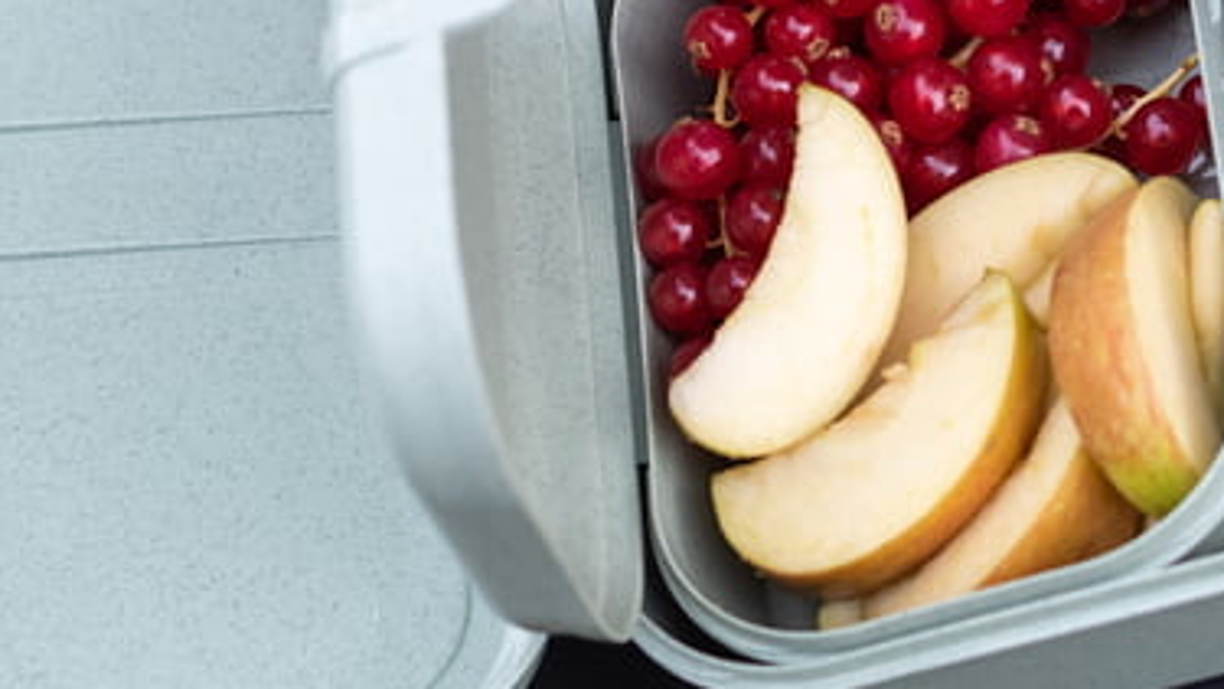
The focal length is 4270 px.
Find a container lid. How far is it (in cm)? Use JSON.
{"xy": [478, 145], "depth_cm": 67.1}
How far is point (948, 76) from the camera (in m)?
0.756
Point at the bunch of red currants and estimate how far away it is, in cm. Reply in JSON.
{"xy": [918, 31], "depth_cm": 76.2}
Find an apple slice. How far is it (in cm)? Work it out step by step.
Position in the image: (804, 295)
Endpoints: (742, 455), (869, 119)
Apparent size = sqrt((869 - 742)**2 + (455 - 119)**2) = 359 px
Physical size ~ 6.1 cm
Depth = focal length * physical size / apparent size = 4270 * 6.1 / 359 = 72.6 cm
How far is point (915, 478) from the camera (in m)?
0.710
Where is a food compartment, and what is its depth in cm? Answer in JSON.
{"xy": [1114, 66], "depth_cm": 78.8}
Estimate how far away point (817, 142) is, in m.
0.738
